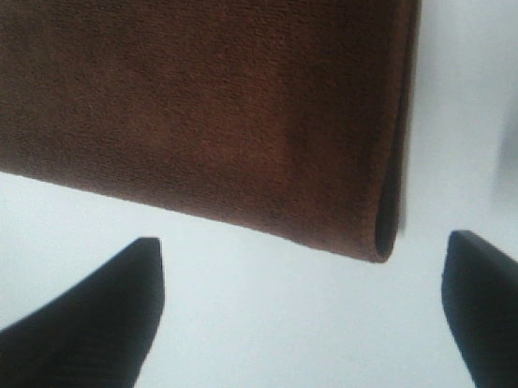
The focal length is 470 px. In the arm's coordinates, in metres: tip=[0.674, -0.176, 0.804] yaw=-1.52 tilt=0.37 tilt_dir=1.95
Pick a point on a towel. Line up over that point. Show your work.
Towel: pixel (207, 79)
Spot straight below the gripper: (347, 175)
Gap right in the picture: about -0.058 m
Gap up in the picture: about 0.025 m
Picture right, in the arm's axes = (cos(yaw), sin(yaw)) = (cos(-1.52), sin(-1.52)) = (0.051, -0.999)
Picture up, in the arm's axes = (-sin(yaw), cos(yaw)) = (0.999, 0.051)
Move = gap right * picture right + gap up * picture up = -0.058 * (0.051, -0.999) + 0.025 * (0.999, 0.051) = (0.022, 0.059) m
Target = tip + move = (0.674, -0.176) + (0.022, 0.059) = (0.696, -0.117) m
Length of the move = sqrt(0.022^2 + 0.059^2) = 0.063 m
Lined up to begin with (within 0.02 m)? 0.063 >= 0.02, so no
